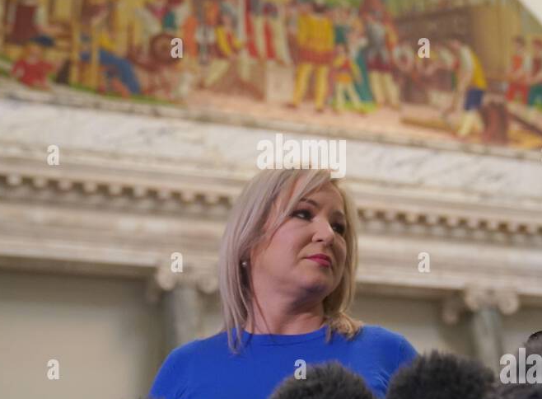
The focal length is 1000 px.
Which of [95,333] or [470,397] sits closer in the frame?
[470,397]

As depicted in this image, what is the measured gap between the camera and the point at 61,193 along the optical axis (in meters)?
11.3

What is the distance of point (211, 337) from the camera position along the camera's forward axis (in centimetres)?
238

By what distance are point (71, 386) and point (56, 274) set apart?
1311 mm

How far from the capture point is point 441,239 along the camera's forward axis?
12583 millimetres

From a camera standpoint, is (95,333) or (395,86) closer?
(95,333)

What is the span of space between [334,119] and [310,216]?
38.9 ft

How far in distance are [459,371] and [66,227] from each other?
1056cm

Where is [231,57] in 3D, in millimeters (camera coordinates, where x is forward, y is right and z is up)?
(14100, -548, 1999)

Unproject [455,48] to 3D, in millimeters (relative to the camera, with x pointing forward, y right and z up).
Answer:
(15486, 2864, 2351)

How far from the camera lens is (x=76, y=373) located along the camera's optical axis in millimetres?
11576

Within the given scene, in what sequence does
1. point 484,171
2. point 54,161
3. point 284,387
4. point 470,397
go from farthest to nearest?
point 484,171 → point 54,161 → point 284,387 → point 470,397

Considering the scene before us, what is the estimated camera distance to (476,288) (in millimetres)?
12550

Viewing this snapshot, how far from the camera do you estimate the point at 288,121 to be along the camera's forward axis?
12.7m

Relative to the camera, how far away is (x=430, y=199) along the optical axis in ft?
40.5

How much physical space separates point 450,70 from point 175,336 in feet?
21.6

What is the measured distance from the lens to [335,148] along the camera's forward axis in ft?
41.4

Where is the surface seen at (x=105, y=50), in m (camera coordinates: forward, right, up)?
(13.60, -2.24, 2.01)

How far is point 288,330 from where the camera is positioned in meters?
2.39

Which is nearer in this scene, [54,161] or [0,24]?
[54,161]

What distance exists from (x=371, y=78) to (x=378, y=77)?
0.12m

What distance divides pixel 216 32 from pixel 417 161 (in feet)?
11.4

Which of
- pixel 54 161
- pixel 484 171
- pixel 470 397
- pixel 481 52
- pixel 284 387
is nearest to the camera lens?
pixel 470 397
